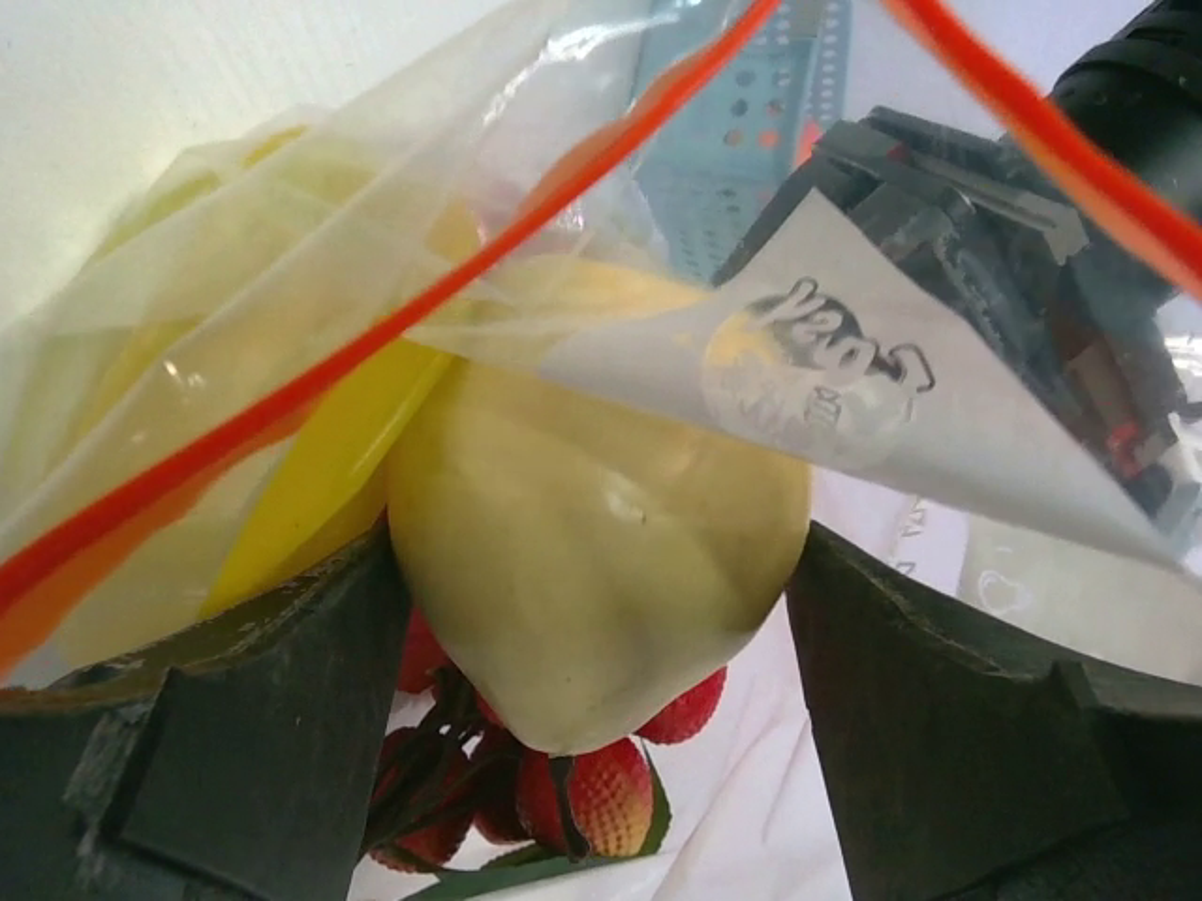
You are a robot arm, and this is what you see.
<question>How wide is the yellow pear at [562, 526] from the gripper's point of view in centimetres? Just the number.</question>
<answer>6.5</answer>
